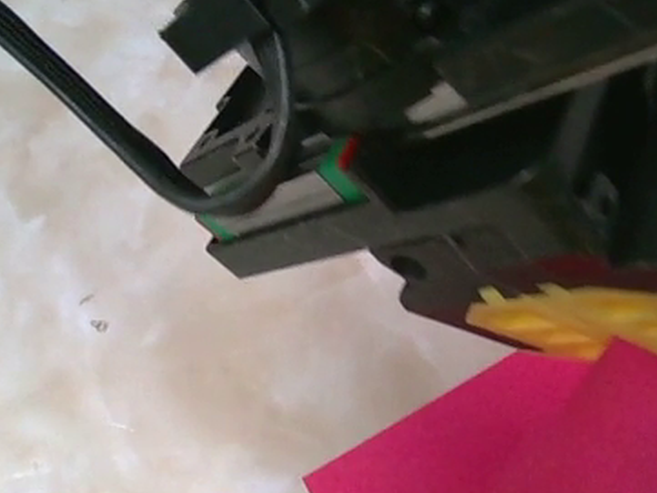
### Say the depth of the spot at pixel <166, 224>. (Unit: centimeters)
22.3 centimeters from the camera.

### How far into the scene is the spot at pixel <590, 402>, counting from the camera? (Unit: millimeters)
About 174 millimeters.

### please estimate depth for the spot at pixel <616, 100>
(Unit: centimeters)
9.8 centimeters, roughly.

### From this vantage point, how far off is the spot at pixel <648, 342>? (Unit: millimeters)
About 117 millimeters from the camera.

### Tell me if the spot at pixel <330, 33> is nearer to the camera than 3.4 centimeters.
Nope.

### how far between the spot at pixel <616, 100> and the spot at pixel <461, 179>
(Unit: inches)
About 1.1 inches, straight-line.

